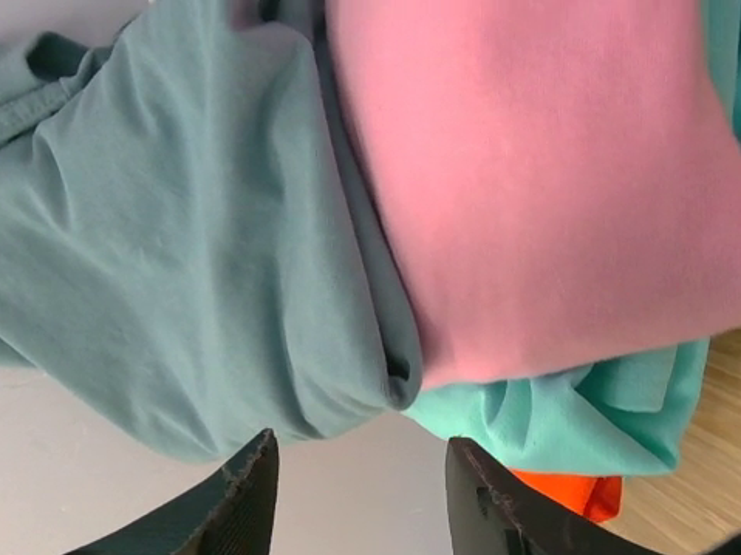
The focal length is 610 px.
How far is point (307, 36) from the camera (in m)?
0.186
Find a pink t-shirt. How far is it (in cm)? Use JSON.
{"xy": [559, 177], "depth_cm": 12.3}
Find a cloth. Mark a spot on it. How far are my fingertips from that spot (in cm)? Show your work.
Where the fingertips would meet: pixel (366, 444), depth ≈ 14.9 cm
Cloth: pixel (140, 215), depth ≈ 23.4 cm
Ahead = object depth - fingertip depth = 23.4 - 14.9 = 8.5 cm
Right of the fingertips ≈ -9.0 cm
Down from the fingertips ≈ -7.8 cm
Straight-line distance = √(ahead² + right² + down²) = √(8.5² + (-9.0)² + (-7.8)²) = 14.6 cm
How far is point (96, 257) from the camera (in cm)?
25.6
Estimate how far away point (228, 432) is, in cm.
27.9
